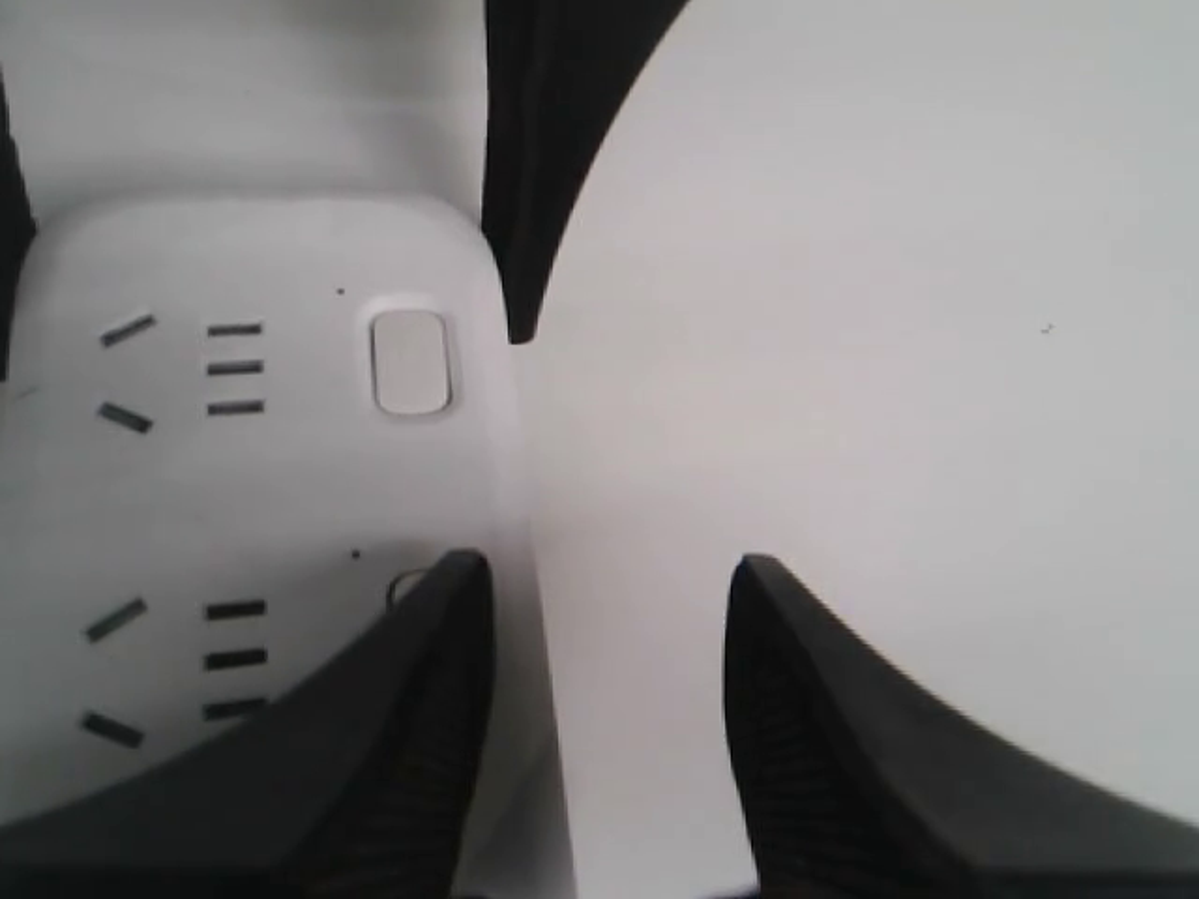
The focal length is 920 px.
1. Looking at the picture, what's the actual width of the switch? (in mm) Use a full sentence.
The true width of the switch is 11 millimeters.
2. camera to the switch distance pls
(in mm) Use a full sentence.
In this image, the depth of the switch is roughly 145 millimeters.
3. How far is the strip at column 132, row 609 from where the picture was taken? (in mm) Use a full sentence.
The camera is separated from the strip at column 132, row 609 by 122 millimeters.
